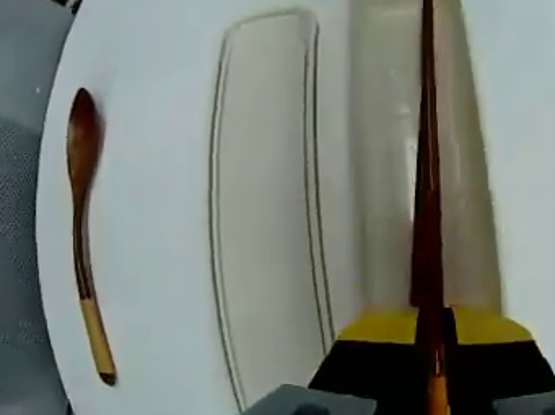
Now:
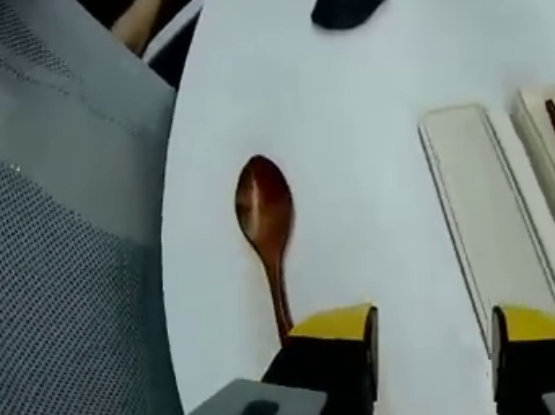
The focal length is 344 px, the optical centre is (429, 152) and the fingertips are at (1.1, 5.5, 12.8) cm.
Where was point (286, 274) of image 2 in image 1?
[92, 212]
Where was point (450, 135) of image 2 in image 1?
[253, 50]
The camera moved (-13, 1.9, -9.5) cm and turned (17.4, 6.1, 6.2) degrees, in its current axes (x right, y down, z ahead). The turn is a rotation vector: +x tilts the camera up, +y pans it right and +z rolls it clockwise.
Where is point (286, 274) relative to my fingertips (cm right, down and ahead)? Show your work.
Match in image 1: (92, 212)
Lens distortion: too large to triangulate
Depth ≈ 18.6 cm
Right of the camera ≈ -8.7 cm
Down from the camera ≈ 7.4 cm
Offset = (right, down, depth) - fingertips = (-8.7, 7.4, 18.6) - (1.1, 5.5, 12.8) = (-9.8, 1.9, 5.8) cm
Between the fingers? no
